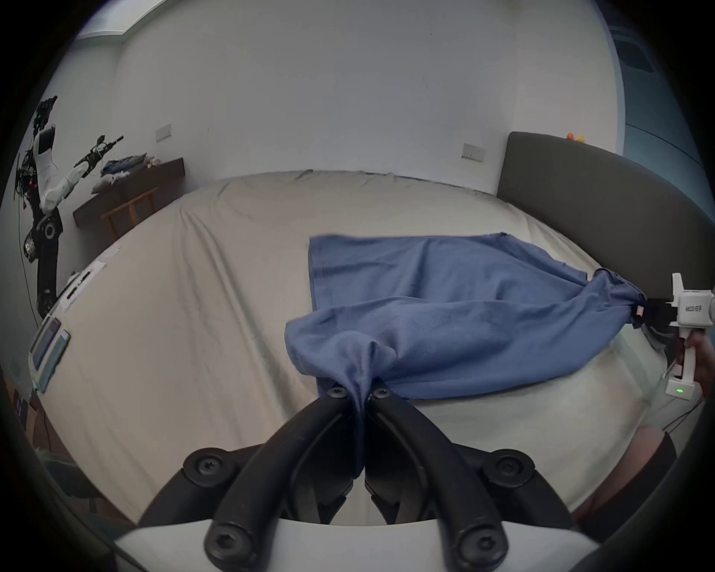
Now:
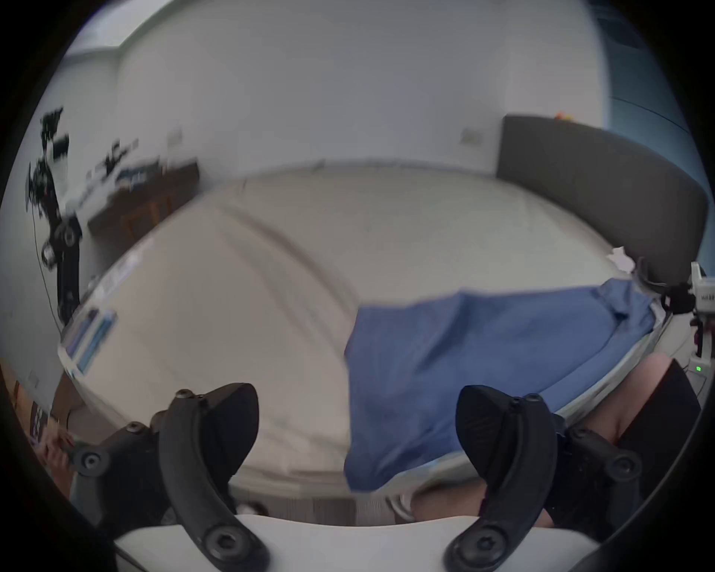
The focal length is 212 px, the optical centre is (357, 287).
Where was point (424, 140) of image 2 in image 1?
[421, 153]
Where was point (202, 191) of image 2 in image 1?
[185, 192]
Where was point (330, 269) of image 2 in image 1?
[265, 327]
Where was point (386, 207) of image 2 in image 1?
[362, 233]
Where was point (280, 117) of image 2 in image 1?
[269, 119]
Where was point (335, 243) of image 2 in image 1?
[283, 285]
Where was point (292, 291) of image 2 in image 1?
[215, 353]
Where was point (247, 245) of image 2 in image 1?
[190, 274]
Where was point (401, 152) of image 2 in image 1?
[395, 164]
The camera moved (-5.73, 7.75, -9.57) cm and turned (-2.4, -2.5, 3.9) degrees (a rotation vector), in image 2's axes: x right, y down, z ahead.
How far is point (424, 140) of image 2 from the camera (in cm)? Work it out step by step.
Match in image 1: (421, 153)
Lens distortion: too large to triangulate
Depth by eye ≈ 115.7 cm
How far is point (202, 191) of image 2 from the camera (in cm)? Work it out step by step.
Match in image 1: (185, 192)
Lens distortion: too large to triangulate
Depth by eye ≈ 126.1 cm
